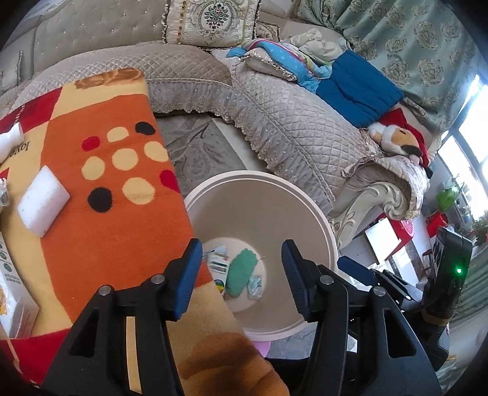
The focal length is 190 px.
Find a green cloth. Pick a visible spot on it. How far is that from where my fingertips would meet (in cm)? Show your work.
Where the fingertips would meet: at (241, 248), depth ~ 13.1 cm
Green cloth: at (242, 273), depth ~ 44.3 cm
Ahead = object depth - fingertip depth = 44.3 - 13.1 = 31.2 cm
Right of the fingertips ~ 0.3 cm
Down from the fingertips ~ 14.9 cm
Straight-line distance = sqrt(ahead**2 + right**2 + down**2) = sqrt(31.2**2 + 0.3**2 + 14.9**2) = 34.6 cm
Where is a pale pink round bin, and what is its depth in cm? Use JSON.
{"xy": [317, 219], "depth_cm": 31.4}
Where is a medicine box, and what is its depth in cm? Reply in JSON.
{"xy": [218, 265], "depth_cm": 41.6}
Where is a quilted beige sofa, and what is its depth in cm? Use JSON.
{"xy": [290, 122], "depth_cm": 68.2}
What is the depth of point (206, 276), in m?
0.148
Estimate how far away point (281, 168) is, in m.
0.772
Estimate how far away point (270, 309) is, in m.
0.332
